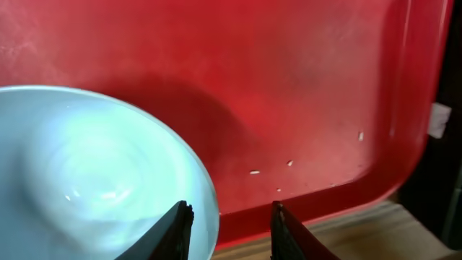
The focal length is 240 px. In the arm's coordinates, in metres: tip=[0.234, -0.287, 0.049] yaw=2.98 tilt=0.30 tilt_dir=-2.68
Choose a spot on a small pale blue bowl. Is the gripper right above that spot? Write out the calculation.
Small pale blue bowl: pixel (94, 166)
Going straight down, the gripper lands at: (208, 161)
Offset right in the picture ~ -0.063 m
Offset up in the picture ~ 0.003 m
Picture right, in the arm's axes = (cos(yaw), sin(yaw)) = (cos(2.98), sin(2.98)) = (-0.987, 0.161)
Picture up, in the arm's axes = (-sin(yaw), cos(yaw)) = (-0.161, -0.987)
Move = offset right * picture right + offset up * picture up = -0.063 * (-0.987, 0.161) + 0.003 * (-0.161, -0.987) = (0.062, -0.013) m
New position = tip + move = (0.234, -0.287) + (0.062, -0.013) = (0.296, -0.300) m
Length of the move = sqrt(0.062**2 + (-0.013)**2) = 0.063 m
Lined up (within 0.02 m)? 0.063 >= 0.02, so no
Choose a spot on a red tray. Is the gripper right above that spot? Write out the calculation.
Red tray: pixel (303, 65)
Going straight down, the gripper lands at: (208, 161)
Offset right in the picture ~ 0.057 m
Offset up in the picture ~ 0.058 m
Picture right, in the arm's axes = (cos(yaw), sin(yaw)) = (cos(2.98), sin(2.98)) = (-0.987, 0.161)
Picture up, in the arm's axes = (-sin(yaw), cos(yaw)) = (-0.161, -0.987)
Move = offset right * picture right + offset up * picture up = 0.057 * (-0.987, 0.161) + 0.058 * (-0.161, -0.987) = (-0.066, -0.048) m
New position = tip + move = (0.234, -0.287) + (-0.066, -0.048) = (0.168, -0.335) m
Length of the move = sqrt((-0.066)**2 + (-0.048)**2) = 0.082 m
Lined up (within 0.02 m)? 0.082 >= 0.02, so no
